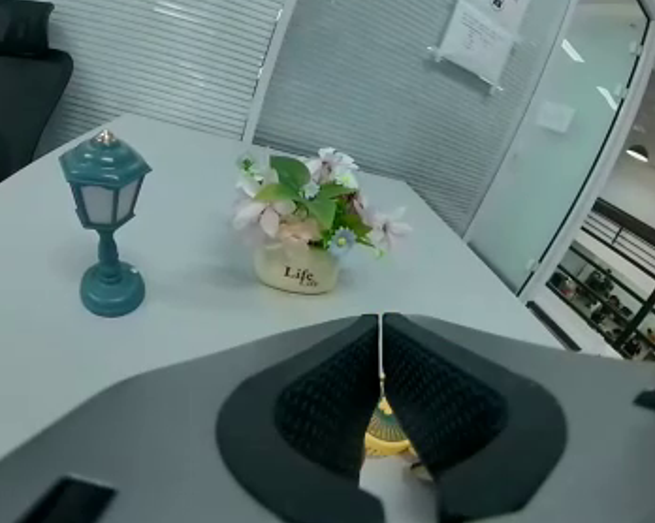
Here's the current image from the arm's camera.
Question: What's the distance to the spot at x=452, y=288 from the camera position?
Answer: 53.4 cm

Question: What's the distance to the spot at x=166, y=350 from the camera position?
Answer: 28.9 cm

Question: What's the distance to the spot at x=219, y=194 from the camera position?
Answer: 55.8 cm

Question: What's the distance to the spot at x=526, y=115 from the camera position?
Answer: 96.0 cm

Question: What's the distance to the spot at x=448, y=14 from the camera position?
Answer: 67.0 cm

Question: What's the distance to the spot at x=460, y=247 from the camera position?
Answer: 70.1 cm

